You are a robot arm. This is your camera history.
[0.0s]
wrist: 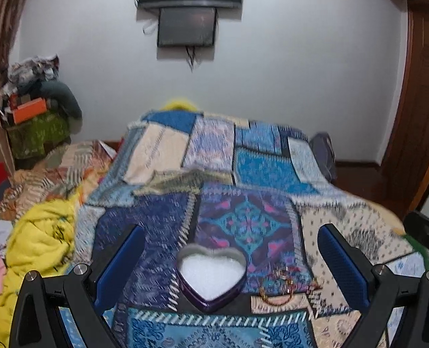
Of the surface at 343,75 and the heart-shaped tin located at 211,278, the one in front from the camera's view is the heart-shaped tin located at 211,278.
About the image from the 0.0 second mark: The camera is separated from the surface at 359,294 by 5.8 cm.
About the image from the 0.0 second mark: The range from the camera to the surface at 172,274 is 27.5 cm.
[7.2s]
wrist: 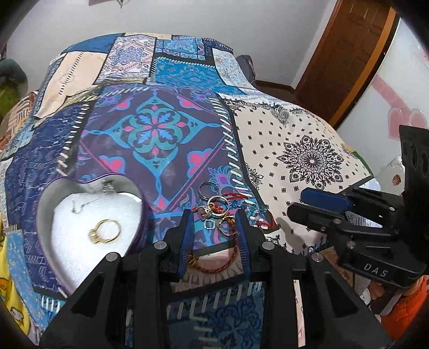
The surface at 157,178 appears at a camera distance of 15.7 cm.
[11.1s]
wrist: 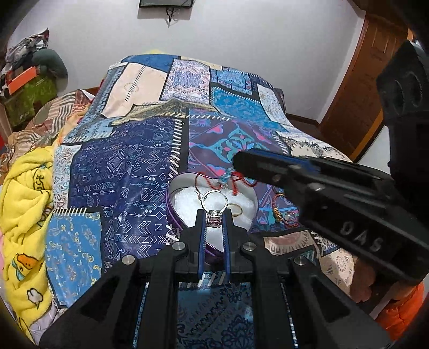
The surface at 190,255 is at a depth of 7.5 cm.
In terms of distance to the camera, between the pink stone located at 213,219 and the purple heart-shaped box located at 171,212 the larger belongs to the purple heart-shaped box.
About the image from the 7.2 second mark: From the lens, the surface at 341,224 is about 9.3 cm away.
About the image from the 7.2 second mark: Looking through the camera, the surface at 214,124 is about 20.4 cm away.
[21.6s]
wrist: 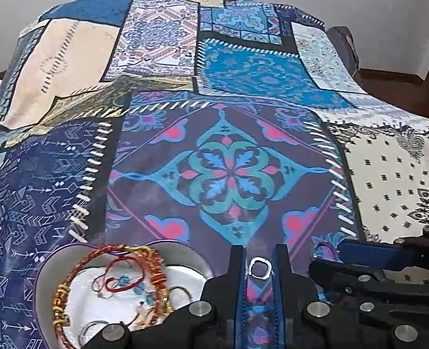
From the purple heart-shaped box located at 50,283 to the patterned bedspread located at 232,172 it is 15.1 cm.
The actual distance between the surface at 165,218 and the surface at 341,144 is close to 17.2 cm.
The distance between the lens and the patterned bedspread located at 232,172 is 21.8 cm.
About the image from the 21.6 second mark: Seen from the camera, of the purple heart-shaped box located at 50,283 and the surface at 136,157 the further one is the surface at 136,157.
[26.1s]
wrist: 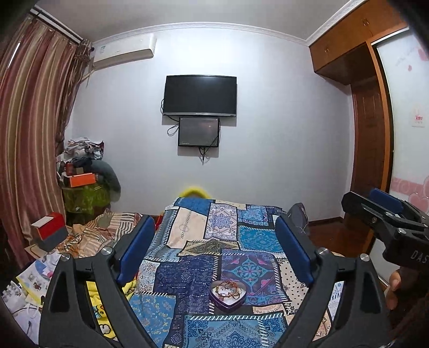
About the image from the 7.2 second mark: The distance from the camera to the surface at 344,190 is 13.9 cm.
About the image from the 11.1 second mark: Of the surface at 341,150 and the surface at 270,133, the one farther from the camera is the surface at 341,150.
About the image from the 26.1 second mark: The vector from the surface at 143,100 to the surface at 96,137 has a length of 73.4 cm.
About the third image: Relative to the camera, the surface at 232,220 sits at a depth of 10.4 cm.
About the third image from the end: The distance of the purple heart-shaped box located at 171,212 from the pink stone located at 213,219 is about 4.8 cm.
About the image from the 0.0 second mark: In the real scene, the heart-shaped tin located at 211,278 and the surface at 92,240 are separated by 26.5 cm, point to point.
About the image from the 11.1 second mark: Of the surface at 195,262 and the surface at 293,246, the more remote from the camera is the surface at 293,246.
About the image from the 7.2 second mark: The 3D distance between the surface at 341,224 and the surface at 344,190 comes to 6.8 cm.
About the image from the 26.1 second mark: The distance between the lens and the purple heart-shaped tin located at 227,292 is 34.3 cm.
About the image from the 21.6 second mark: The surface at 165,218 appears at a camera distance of 19.4 cm.
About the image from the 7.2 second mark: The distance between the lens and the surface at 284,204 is 18.8 cm.
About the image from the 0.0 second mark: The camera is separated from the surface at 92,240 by 35.3 cm.
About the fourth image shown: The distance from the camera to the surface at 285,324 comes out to 7.1 cm.
